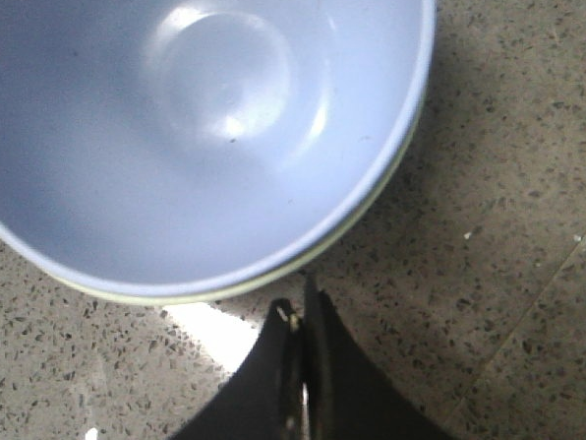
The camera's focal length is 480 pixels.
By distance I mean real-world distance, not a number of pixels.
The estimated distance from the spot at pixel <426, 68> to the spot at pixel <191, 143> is 95 mm.
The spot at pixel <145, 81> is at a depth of 176 mm.
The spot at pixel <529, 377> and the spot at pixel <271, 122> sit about 117 mm from each other.
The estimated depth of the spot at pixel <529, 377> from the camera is 142 mm.
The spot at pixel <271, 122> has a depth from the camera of 176 mm.
